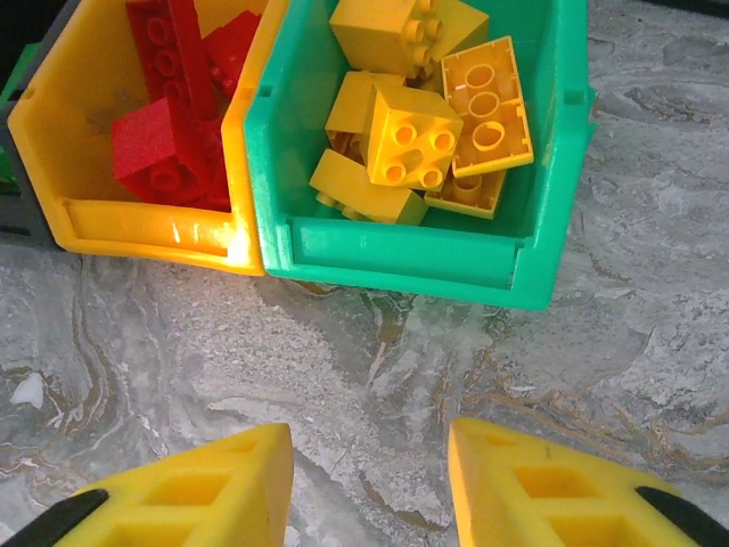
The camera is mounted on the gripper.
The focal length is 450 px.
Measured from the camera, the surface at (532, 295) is 17 centimeters away.
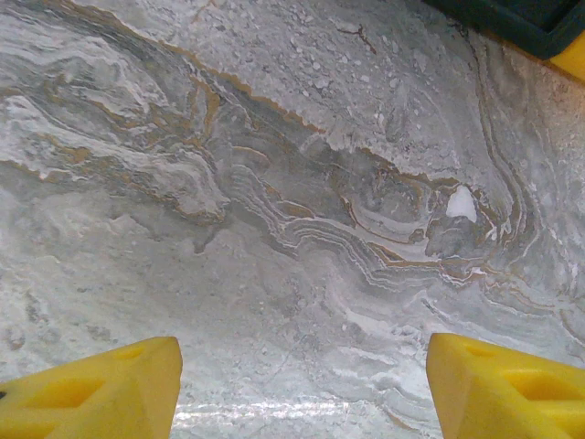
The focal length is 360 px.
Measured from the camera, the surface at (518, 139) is 20 centimeters away.
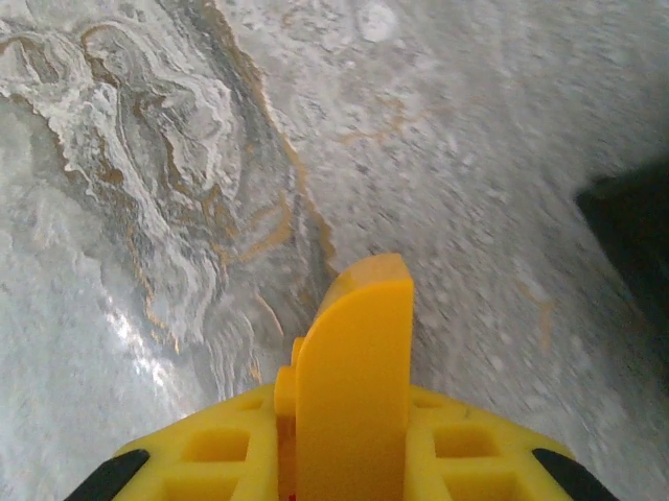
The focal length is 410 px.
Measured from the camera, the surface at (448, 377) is 12 centimeters away.
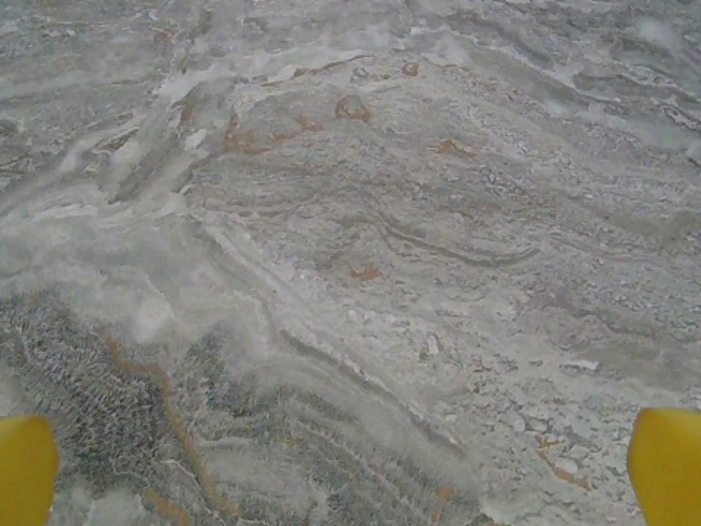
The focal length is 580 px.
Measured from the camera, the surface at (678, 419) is 9 centimeters away.
